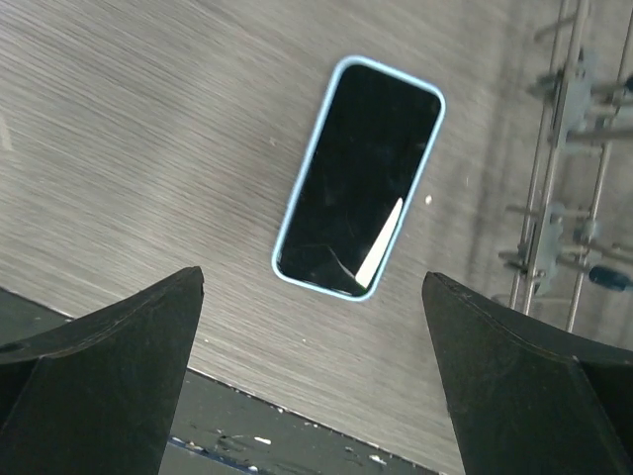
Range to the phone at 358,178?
25.6 centimetres from the camera.
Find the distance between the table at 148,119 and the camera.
Maybe 24.6 centimetres.
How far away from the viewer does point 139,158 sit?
Depth: 25.1 centimetres.
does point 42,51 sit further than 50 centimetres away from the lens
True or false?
False.
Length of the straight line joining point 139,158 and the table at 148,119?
Roughly 2.6 centimetres.
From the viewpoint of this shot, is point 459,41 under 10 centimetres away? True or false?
False.
